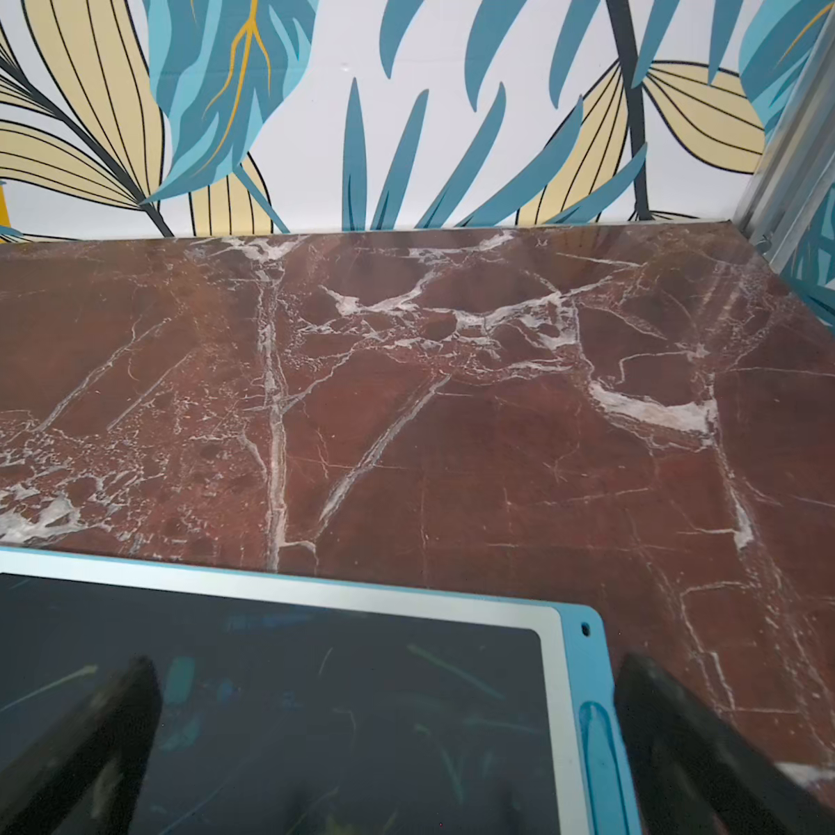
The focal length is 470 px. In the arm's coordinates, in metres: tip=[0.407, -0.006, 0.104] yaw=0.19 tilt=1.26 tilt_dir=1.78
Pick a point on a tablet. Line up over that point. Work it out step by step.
Tablet: at (355, 708)
Going straight down, the gripper lands at: (395, 773)
Error right in the image ≈ -0.014 m
Error up in the image ≈ 0.018 m
Image right, in the arm's axes = (cos(yaw), sin(yaw)) = (cos(0.19), sin(0.19)) = (0.982, 0.189)
Image up, in the arm's axes = (-sin(yaw), cos(yaw)) = (-0.189, 0.982)
Move = error right × image right + error up × image up = -0.014 × (0.982, 0.189) + 0.018 × (-0.189, 0.982) = (-0.017, 0.015) m
New position = tip + move = (0.407, -0.006) + (-0.017, 0.015) = (0.390, 0.009) m
Length of the move = √((-0.017)² + 0.015²) = 0.023 m
Lined up before the move (within 0.02 m)? 0.023 ≥ 0.02, so no
